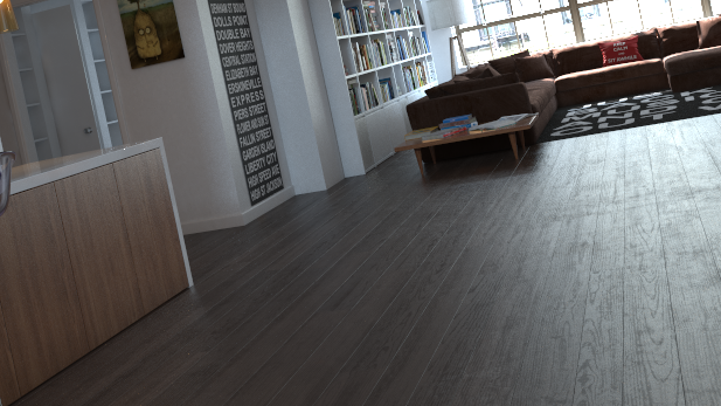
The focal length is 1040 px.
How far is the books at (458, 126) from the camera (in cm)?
903.7
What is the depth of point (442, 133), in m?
8.669
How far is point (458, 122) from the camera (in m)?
9.024
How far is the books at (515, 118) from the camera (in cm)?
879.9
